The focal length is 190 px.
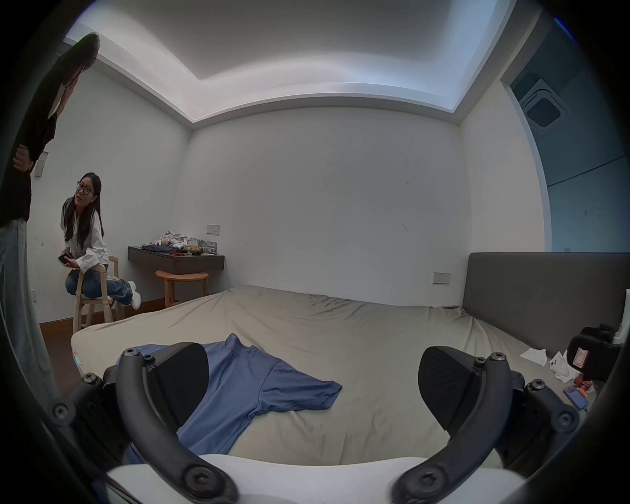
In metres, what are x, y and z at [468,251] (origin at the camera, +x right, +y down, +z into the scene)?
(1.377, -0.016, 1.312)

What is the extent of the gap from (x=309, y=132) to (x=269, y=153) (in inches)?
17.40

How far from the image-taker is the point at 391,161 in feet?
4.734

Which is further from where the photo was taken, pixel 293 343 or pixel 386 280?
pixel 386 280

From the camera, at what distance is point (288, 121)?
63.35 inches

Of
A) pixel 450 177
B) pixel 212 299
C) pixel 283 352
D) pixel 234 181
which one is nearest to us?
pixel 283 352

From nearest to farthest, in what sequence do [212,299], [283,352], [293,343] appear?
[283,352] < [293,343] < [212,299]

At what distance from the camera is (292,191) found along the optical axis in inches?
62.57

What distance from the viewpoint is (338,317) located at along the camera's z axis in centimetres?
108.5

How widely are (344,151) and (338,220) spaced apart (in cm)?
64.7

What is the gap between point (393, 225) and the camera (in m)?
1.446

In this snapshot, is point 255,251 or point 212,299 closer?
point 212,299

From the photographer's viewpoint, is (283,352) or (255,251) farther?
(255,251)

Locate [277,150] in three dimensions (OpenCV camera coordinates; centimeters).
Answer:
(-37.2, -99.8, 161.9)

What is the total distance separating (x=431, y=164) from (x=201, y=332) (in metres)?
2.061

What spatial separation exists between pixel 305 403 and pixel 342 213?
4.492ft

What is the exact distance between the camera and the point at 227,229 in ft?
5.585

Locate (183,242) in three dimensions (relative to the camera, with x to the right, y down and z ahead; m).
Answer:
(-1.282, -0.100, 1.528)

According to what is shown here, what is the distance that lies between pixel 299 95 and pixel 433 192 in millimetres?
1587

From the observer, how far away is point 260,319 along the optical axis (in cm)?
92.2

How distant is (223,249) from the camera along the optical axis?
171.0cm

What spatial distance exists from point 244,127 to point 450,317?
2650 mm

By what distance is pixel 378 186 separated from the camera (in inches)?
57.73
